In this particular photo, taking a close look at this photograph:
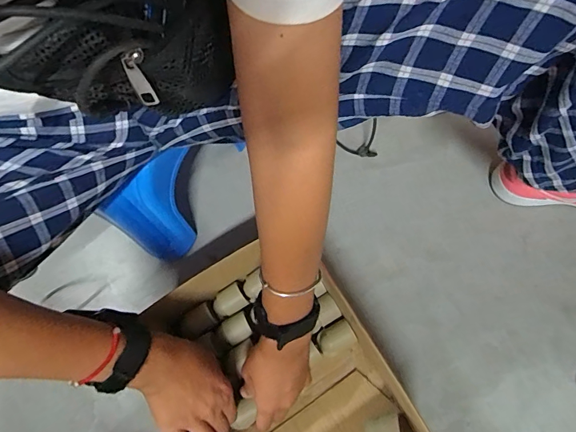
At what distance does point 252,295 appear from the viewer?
534mm

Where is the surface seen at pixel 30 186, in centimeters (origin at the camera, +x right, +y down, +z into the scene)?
(-20.4, -2.4, 33.8)

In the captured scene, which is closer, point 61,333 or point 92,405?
point 61,333

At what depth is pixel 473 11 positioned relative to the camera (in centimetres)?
24.8

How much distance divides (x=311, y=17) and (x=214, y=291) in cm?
39.7

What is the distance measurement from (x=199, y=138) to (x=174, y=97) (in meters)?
0.132

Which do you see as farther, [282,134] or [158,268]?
[158,268]

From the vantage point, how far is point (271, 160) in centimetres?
27.9

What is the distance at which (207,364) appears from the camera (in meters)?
0.420

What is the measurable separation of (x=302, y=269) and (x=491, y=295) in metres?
0.348

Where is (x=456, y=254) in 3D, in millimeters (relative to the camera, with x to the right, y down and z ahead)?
(250, 57, 565)

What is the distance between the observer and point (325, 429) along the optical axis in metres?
0.500

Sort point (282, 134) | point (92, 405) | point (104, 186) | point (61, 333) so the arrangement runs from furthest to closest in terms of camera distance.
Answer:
point (92, 405)
point (104, 186)
point (61, 333)
point (282, 134)

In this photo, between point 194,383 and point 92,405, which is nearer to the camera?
point 194,383

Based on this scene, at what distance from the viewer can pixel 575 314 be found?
20.30 inches

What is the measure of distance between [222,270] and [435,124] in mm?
422

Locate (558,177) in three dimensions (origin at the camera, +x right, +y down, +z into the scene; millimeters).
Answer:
(328, -47, 450)

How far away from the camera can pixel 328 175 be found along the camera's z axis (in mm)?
283

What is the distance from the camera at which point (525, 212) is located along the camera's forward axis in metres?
0.577

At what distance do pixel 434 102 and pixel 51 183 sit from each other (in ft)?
1.050

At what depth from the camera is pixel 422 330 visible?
0.541m

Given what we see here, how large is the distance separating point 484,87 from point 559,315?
41.3 cm

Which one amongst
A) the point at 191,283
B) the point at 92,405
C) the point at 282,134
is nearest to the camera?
the point at 282,134
